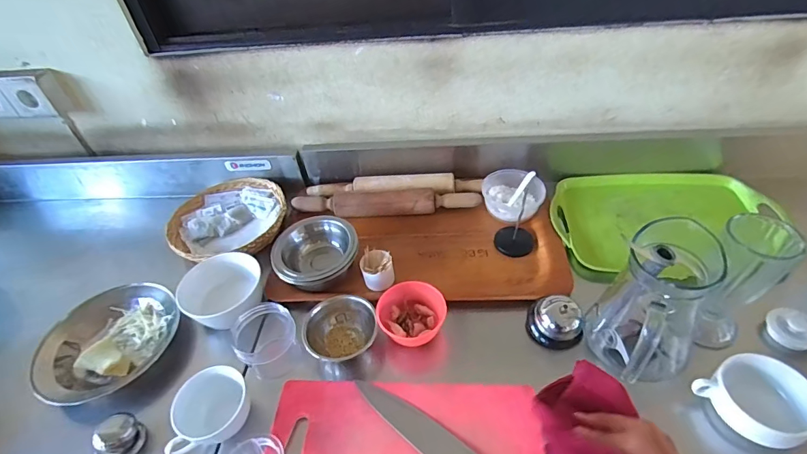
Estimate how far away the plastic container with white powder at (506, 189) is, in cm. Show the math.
Edges: (482, 194), (546, 194)
Actual size ≈ 12.4 cm
Apparent size = 546 - 482 = 64 px
Focal length ≈ 430 px
Depth = focal length × actual size / apparent size = 430 × 12.4 / 64 = 83.3 cm
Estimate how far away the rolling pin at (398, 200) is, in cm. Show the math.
Edges: (292, 206), (482, 199)
Actual size ≈ 37.3 cm
Apparent size = √((482 - 292)² + (206 - 199)²) = 190 px
Depth = focal length × actual size / apparent size = 430 × 37.3 / 190 = 84.4 cm
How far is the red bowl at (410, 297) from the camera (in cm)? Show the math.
Edges: (375, 314), (447, 314)
Actual size ≈ 11.1 cm
Apparent size = 447 - 375 = 72 px
Depth = focal length × actual size / apparent size = 430 × 11.1 / 72 = 66.3 cm
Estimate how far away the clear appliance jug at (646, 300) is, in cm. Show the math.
Edges: (705, 227), (614, 375)
Actual size ≈ 22.3 cm
Apparent size = √((705 - 614)² + (375 - 227)²) = 174 px
Depth = focal length × actual size / apparent size = 430 × 22.3 / 174 = 55.1 cm
